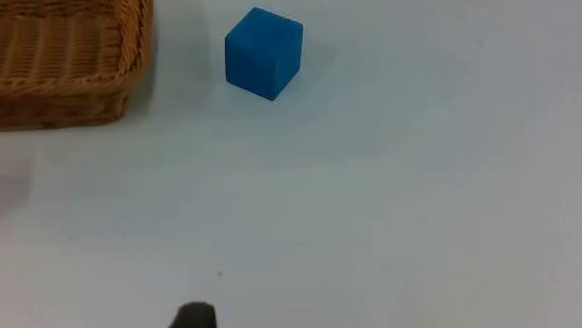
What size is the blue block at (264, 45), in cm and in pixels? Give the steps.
Actual span ≈ 6.7 cm
Edge pixels: (249, 89), (276, 14)
Apparent span = √((276 - 249)² + (89 - 14)²) = 80 px
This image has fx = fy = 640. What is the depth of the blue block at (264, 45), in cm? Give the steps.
Distance from the camera = focal length · actual span / apparent span = 640 · 6.7 / 80 = 53.6 cm
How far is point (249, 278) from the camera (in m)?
0.44
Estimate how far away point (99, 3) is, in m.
0.61
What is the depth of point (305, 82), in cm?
57.0
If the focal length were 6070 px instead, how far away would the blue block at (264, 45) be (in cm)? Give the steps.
Distance from the camera = focal length · actual span / apparent span = 6070 · 6.7 / 80 = 508.4 cm
